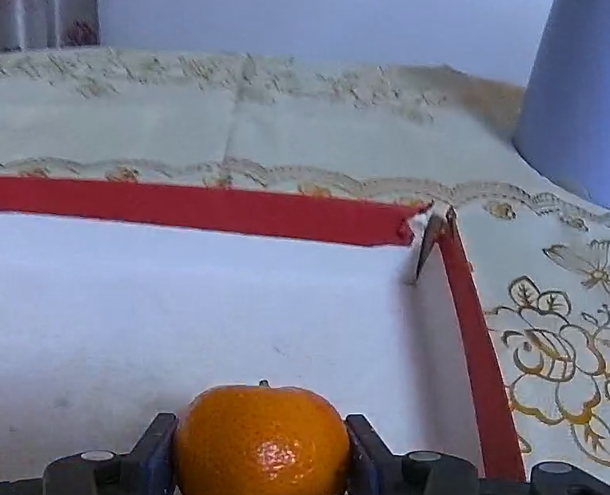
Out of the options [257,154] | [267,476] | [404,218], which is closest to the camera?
[267,476]

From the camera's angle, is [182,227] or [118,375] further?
[182,227]

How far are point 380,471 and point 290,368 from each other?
4.32 inches

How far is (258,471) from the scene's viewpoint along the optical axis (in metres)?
0.11

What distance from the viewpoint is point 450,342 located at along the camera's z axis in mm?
203

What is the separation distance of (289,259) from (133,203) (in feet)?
0.22

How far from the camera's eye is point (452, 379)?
0.19 metres

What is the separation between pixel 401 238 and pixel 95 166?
18.4 cm

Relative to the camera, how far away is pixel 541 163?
39.0 centimetres

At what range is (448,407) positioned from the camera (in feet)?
0.62

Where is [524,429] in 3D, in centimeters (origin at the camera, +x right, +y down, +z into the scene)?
(8.0, 6.5, 20.0)

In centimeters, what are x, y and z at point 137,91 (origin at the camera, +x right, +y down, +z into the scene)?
(-12.5, -12.0, 43.2)

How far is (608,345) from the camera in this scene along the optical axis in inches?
9.52

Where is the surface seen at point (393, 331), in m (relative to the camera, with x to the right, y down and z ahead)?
(0.035, 0.032, 0.229)

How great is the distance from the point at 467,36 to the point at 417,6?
0.10 m

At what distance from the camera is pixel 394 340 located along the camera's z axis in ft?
0.74

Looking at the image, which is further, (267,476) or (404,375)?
(404,375)

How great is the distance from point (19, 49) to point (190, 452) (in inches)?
47.10

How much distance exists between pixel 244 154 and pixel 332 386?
18.8cm

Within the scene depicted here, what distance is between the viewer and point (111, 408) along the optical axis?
18.3 cm

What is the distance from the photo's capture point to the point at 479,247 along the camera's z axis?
0.978ft

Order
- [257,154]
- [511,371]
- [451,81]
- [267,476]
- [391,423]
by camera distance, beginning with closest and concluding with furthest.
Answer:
[267,476]
[391,423]
[511,371]
[257,154]
[451,81]

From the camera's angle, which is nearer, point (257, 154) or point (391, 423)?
point (391, 423)
